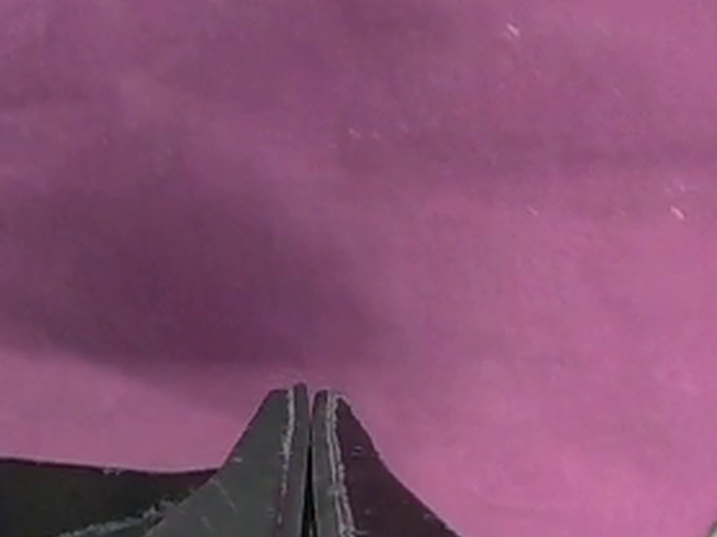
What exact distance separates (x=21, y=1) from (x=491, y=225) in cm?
9.1

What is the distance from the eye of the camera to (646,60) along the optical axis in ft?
0.545

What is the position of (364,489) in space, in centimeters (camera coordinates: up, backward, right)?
(-2.2, -10.3, 0.1)

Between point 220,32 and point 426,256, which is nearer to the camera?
point 220,32

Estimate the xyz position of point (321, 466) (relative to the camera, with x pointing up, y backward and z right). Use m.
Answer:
(-0.022, -0.112, -0.004)

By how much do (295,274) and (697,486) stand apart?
101 millimetres

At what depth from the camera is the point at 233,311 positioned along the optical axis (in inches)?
8.15

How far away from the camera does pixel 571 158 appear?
178 millimetres

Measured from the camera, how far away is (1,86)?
7.12 inches

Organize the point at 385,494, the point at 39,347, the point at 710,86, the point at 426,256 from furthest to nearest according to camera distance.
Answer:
the point at 39,347 → the point at 426,256 → the point at 710,86 → the point at 385,494

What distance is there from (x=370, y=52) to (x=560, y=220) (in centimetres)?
4.7

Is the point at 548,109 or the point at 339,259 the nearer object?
the point at 548,109

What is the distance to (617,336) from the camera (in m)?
0.200

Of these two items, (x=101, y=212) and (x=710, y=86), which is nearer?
(x=710, y=86)

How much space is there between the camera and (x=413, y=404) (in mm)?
217

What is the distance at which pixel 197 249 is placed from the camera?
0.198 m

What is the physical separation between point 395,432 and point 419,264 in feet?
0.152

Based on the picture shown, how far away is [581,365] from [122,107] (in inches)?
4.04

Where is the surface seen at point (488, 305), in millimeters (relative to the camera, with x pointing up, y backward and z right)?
(-7, -199, 25)

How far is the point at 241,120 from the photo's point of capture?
180 mm

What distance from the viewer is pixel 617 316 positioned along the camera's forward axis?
19.7 cm

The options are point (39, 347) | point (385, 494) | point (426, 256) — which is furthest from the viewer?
point (39, 347)
